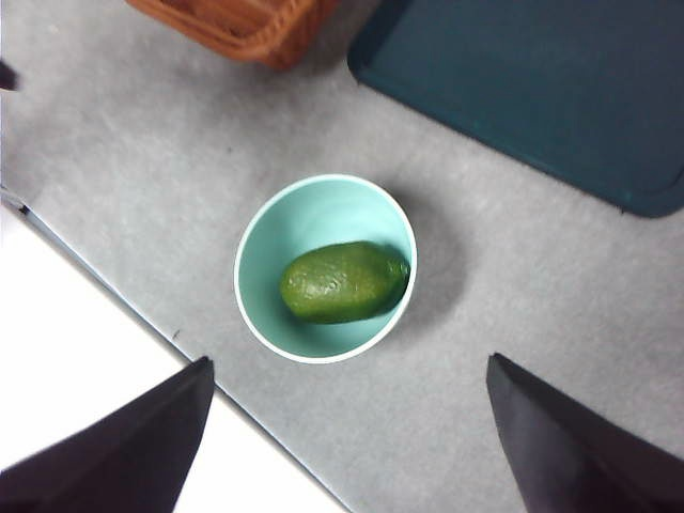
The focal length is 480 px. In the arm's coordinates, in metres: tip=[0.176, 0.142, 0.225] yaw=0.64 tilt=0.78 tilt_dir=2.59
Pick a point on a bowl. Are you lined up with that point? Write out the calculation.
Bowl: at (302, 214)
Going straight down, the gripper lands at: (459, 404)
Error right in the picture ~ -0.094 m
Error up in the picture ~ 0.126 m
Picture right, in the arm's axes = (cos(yaw), sin(yaw)) = (cos(0.64), sin(0.64)) = (0.802, 0.597)
Picture up, in the arm's axes = (-sin(yaw), cos(yaw)) = (-0.597, 0.802)
Move = error right * picture right + error up * picture up = -0.094 * (0.802, 0.597) + 0.126 * (-0.597, 0.802) = (-0.151, 0.045) m
Goal = tip + move = (0.176, 0.142) + (-0.151, 0.045) = (0.025, 0.187) m
Distance to move = sqrt((-0.151)**2 + 0.045**2) = 0.158 m
Lined up (within 0.02 m)? 0.158 >= 0.02, so no
